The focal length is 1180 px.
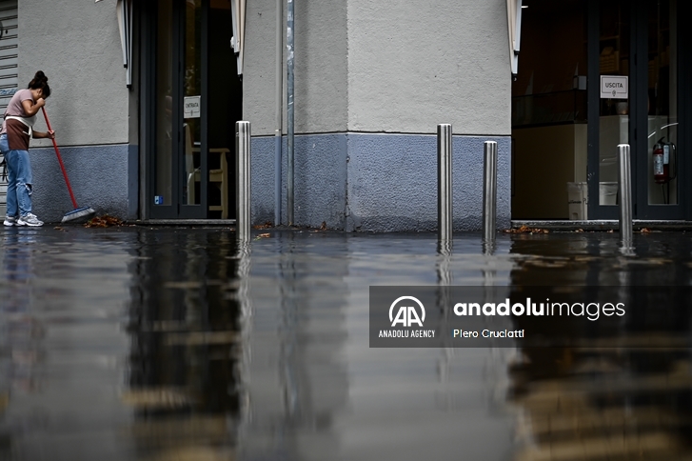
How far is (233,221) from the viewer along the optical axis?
15482 millimetres

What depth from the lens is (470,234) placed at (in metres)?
13.3

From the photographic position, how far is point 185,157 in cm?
1616

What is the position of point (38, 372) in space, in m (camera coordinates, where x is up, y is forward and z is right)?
(-0.40, 3.30, -0.87)

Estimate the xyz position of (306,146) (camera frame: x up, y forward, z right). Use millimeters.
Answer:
(1018, 14233, -483)

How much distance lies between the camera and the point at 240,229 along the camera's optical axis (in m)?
10.3

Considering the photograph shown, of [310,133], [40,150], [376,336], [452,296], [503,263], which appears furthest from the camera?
[40,150]

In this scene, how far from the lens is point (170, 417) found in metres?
2.68

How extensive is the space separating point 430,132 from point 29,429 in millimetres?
11826

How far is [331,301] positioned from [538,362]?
1.85m

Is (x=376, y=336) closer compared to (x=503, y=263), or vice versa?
(x=376, y=336)

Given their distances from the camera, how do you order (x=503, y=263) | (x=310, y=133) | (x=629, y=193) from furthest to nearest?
(x=310, y=133) > (x=629, y=193) > (x=503, y=263)

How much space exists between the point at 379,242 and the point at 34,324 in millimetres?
6840

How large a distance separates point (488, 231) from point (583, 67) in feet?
20.9

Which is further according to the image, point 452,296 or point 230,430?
point 452,296

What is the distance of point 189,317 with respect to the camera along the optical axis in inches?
187

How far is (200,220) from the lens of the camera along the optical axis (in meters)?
15.6

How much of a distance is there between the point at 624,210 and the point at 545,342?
5.92m

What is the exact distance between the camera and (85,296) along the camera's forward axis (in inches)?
220

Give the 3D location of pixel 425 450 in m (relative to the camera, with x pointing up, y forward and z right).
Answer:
(-0.45, 2.42, 0.16)

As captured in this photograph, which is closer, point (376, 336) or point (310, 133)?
point (376, 336)

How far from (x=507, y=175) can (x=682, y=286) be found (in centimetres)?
819

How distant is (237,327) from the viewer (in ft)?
14.6
